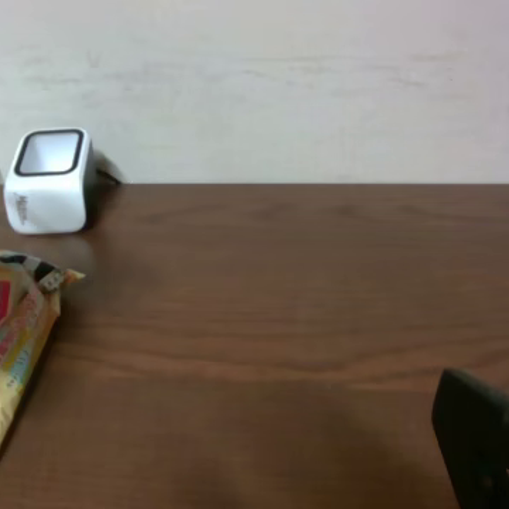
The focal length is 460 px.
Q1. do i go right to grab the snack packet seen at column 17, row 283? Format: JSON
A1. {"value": false}

